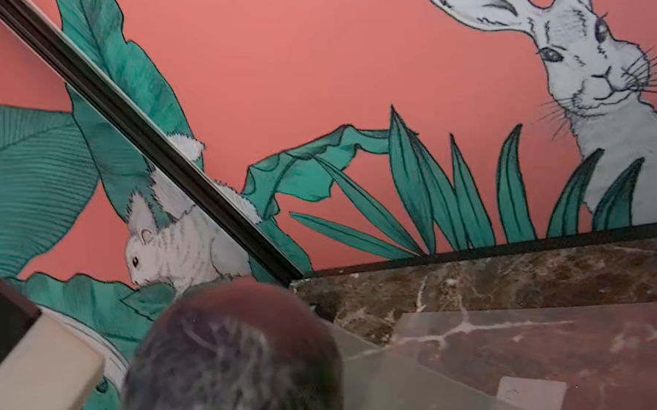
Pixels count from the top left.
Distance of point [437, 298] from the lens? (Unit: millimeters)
584 millimeters
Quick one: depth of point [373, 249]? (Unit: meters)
0.730 meters
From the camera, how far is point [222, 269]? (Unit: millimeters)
804 millimeters
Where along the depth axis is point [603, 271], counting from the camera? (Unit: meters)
0.480 meters
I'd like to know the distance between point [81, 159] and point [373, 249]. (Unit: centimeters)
44.6 centimeters
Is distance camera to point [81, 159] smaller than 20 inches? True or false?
False
